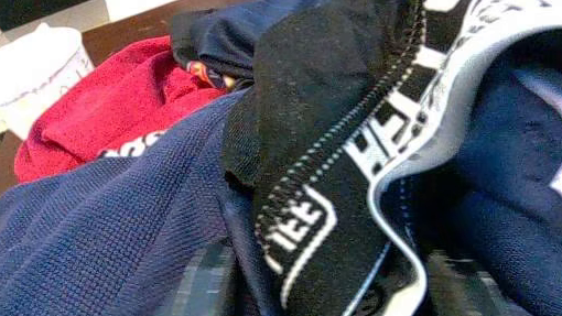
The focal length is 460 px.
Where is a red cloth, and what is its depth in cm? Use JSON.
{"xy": [138, 93], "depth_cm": 26.0}
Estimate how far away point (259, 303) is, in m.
0.09
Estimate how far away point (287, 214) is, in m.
0.09
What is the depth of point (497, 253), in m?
0.09
